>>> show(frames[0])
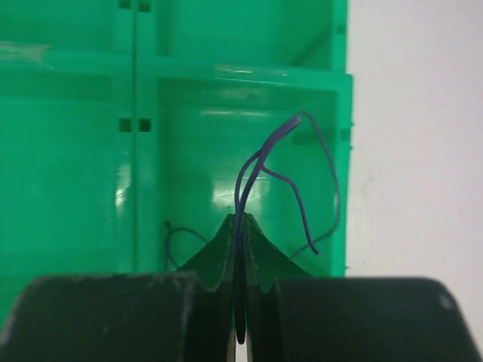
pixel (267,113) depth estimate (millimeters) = 237
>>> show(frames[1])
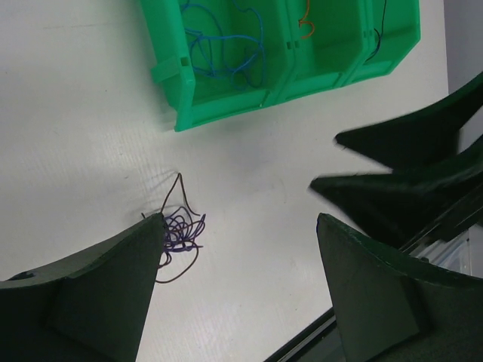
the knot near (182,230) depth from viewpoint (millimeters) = 326
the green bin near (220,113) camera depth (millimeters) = 304
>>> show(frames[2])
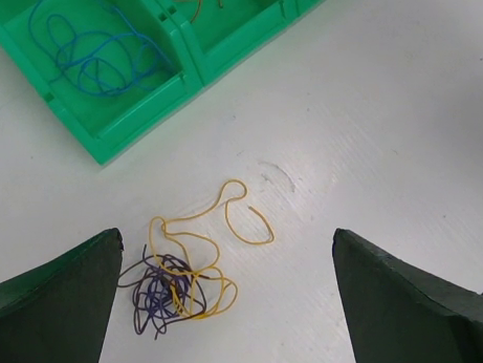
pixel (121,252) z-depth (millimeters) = 150
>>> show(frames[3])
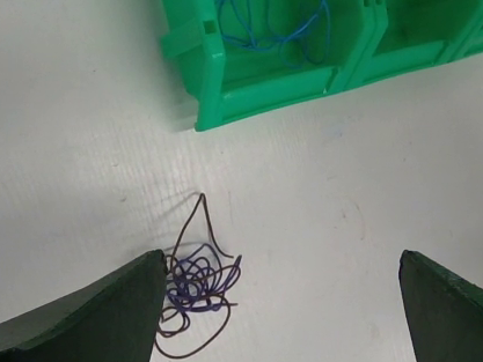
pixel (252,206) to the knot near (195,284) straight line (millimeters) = 73
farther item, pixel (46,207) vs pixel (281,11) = pixel (281,11)
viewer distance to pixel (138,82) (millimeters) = 310
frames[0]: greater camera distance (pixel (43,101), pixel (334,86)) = pixel (43,101)
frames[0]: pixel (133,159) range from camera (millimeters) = 151
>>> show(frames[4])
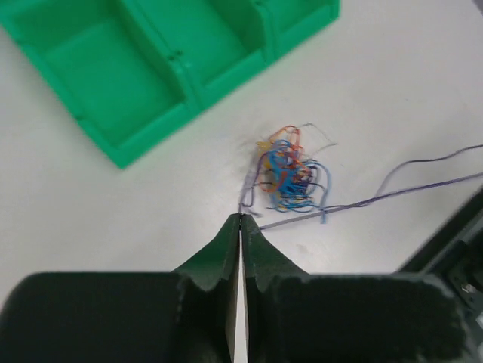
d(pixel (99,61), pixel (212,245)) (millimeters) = 359
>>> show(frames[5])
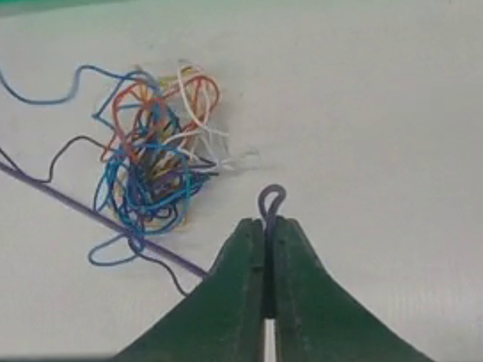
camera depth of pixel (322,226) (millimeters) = 397
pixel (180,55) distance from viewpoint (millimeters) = 458
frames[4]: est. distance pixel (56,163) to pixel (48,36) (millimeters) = 150
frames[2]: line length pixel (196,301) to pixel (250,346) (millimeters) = 66
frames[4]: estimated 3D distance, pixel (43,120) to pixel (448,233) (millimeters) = 559
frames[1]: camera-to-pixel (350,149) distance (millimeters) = 276
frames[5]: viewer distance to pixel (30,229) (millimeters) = 458
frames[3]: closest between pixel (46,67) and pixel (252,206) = pixel (46,67)
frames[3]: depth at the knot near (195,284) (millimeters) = 327
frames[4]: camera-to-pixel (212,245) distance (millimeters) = 100
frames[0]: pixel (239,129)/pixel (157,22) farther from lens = pixel (239,129)
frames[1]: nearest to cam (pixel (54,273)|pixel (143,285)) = pixel (54,273)
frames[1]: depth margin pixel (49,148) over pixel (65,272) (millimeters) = 177
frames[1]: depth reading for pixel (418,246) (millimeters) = 204
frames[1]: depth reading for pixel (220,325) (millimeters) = 368
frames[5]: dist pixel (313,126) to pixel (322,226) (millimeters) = 61
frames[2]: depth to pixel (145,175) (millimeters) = 391
